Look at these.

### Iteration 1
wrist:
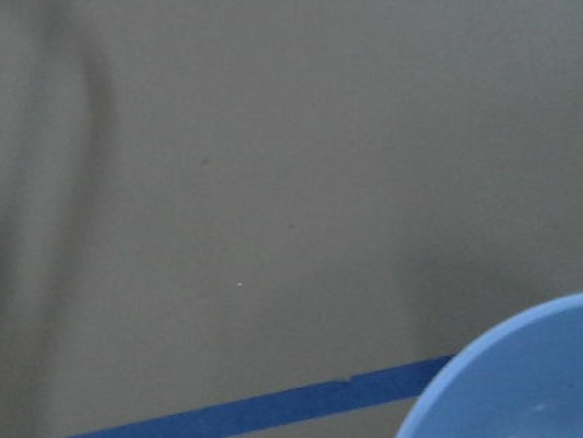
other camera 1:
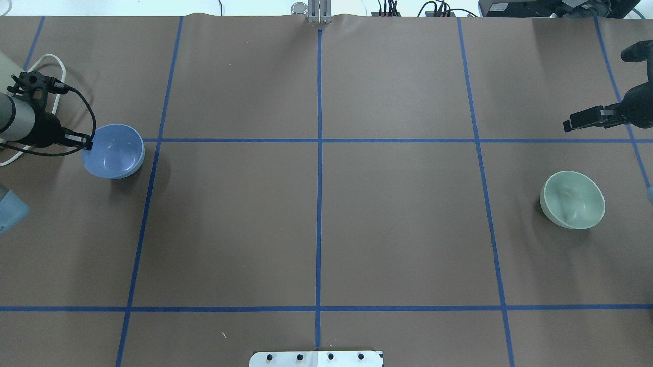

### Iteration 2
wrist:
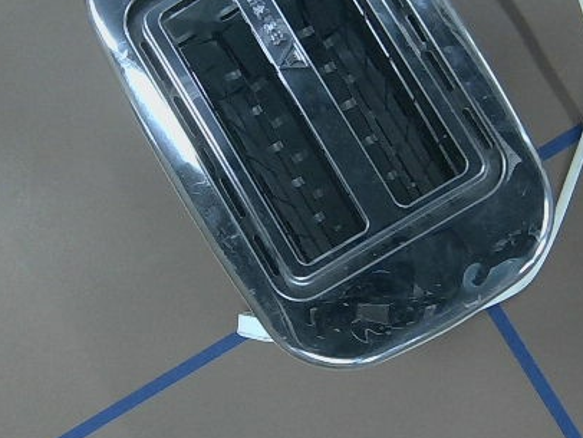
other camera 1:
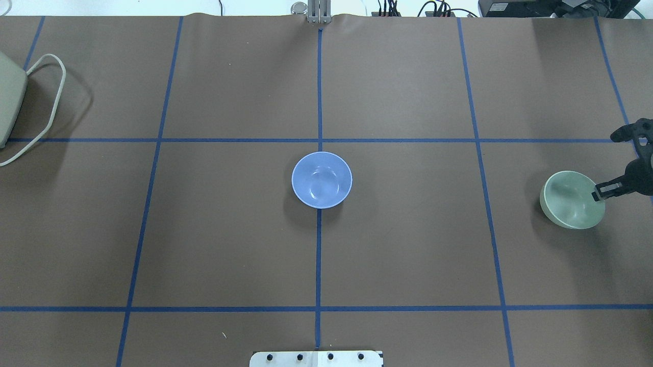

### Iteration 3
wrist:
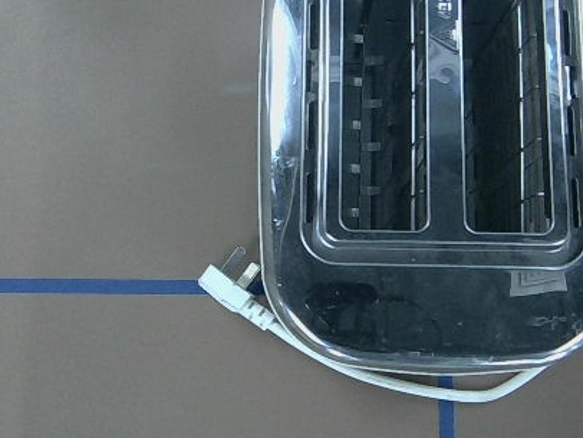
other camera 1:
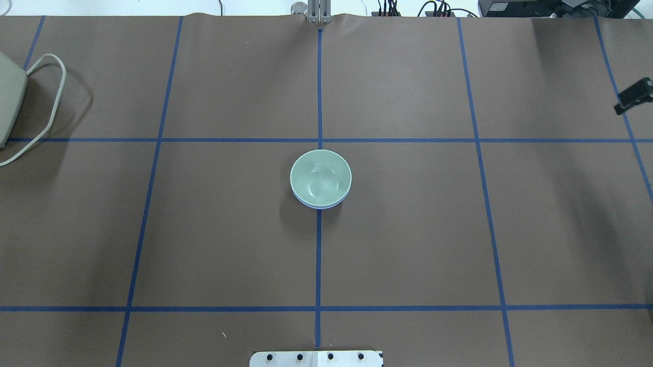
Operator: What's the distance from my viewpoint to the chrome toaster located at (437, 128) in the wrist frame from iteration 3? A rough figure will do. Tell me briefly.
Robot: 280 millimeters from the camera.
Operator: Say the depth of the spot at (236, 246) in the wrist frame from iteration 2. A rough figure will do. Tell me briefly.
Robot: Roughly 311 millimeters.
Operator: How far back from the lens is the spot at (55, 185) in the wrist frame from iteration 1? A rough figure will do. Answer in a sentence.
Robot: The camera is 214 millimeters from the spot at (55, 185) in the wrist frame from iteration 1.
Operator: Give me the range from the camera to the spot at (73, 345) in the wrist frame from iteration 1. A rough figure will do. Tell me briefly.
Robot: Somewhere near 203 millimeters.
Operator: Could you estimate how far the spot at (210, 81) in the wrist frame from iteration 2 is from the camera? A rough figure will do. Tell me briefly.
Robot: Roughly 406 millimeters from the viewpoint.
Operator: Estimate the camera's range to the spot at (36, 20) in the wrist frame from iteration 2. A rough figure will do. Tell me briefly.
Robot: Somewhere near 531 millimeters.
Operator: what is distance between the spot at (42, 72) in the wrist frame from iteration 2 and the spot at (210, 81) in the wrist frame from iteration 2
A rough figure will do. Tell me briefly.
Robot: roughly 192 millimeters
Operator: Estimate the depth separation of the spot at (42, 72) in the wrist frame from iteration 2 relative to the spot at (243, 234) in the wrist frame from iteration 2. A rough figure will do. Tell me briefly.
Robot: Approximately 218 millimeters.
